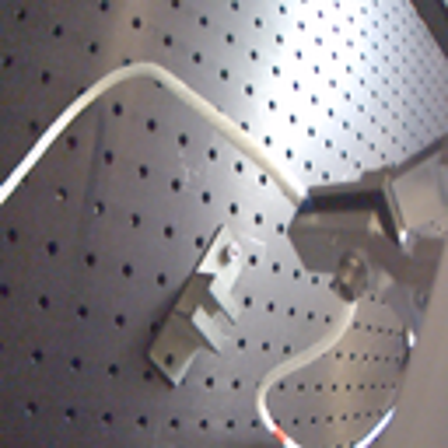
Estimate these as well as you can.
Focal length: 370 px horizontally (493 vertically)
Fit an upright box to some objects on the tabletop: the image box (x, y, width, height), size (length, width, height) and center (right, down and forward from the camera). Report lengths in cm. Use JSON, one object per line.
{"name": "metal bracket", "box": [147, 228, 95, 157], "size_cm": [8.7, 3.4, 2.8], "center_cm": [-1.0, 4.3, 24.4]}

